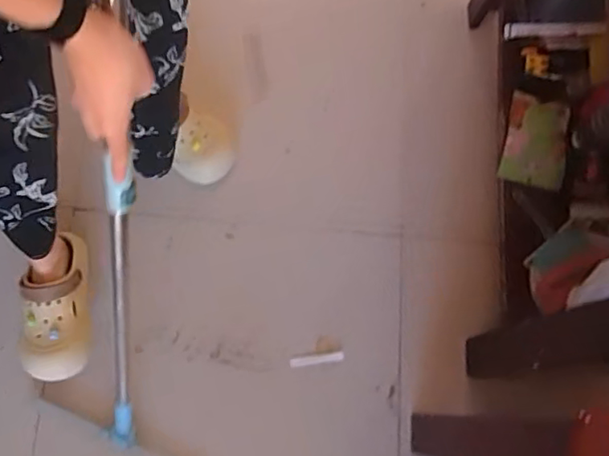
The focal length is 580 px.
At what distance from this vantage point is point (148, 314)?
968 mm

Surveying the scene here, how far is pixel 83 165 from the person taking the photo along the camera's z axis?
3.369ft

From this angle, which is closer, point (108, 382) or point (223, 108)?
point (108, 382)

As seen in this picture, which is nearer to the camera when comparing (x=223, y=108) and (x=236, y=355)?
(x=236, y=355)

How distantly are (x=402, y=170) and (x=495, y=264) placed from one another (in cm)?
24.5

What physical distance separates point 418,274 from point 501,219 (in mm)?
158

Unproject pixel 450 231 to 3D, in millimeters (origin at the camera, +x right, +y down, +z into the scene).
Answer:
(239, 7, 1048)

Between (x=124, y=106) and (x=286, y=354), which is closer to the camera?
(x=124, y=106)

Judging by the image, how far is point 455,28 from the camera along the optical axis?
1.23 meters

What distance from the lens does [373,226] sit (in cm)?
109.7

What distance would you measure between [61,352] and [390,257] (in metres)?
0.58

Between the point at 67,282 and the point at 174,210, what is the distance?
0.757 feet

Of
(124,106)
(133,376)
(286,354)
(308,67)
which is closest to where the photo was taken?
(124,106)

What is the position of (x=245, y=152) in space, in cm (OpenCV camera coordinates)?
(-11.9, -14.3, 111.1)

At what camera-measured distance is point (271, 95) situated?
3.833 ft

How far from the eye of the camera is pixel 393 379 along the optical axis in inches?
39.73

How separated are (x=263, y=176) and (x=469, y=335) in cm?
45.0

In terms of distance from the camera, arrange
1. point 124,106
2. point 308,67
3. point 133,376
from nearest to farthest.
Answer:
1. point 124,106
2. point 133,376
3. point 308,67

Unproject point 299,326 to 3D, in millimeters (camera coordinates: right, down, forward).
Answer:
(-16, 172, 1023)

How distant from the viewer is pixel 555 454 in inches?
23.06

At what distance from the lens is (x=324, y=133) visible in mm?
1146

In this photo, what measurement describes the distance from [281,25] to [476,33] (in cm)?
38.1

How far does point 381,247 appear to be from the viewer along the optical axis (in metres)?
1.08
